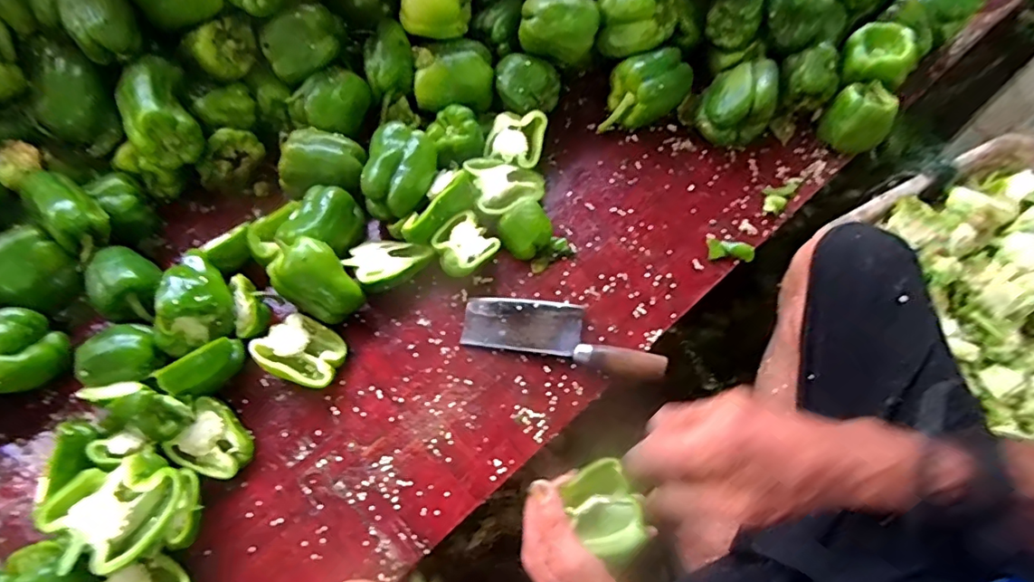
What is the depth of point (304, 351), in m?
0.563
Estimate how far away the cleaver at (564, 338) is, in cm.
57.5
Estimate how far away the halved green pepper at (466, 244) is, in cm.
61.1
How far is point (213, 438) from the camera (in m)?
0.524
